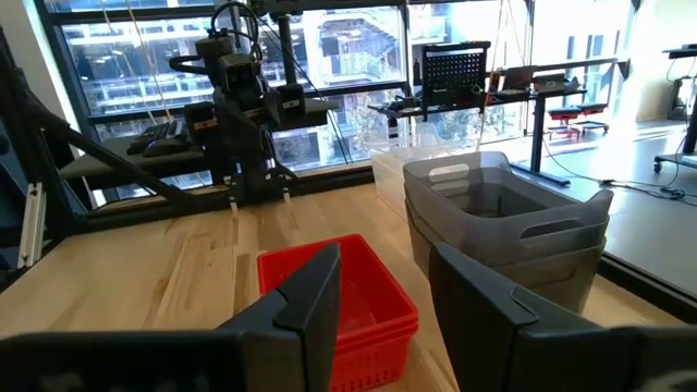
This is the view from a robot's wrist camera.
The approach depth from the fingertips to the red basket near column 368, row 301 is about 22.1 centimetres.
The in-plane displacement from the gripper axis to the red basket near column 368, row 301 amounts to 0.6 centimetres right and 18.2 centimetres down.
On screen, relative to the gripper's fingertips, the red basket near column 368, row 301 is lower.
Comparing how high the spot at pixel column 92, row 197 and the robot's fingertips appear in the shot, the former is higher.
